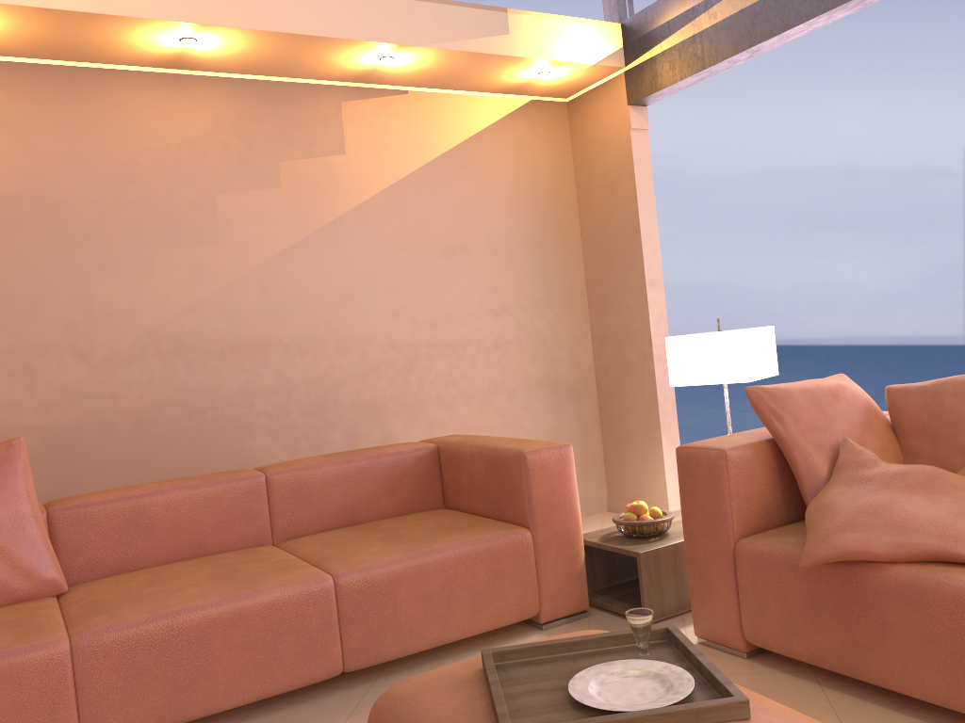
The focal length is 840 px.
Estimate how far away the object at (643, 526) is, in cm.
322.2
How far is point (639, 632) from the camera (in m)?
1.758
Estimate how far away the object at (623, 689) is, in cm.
160.3
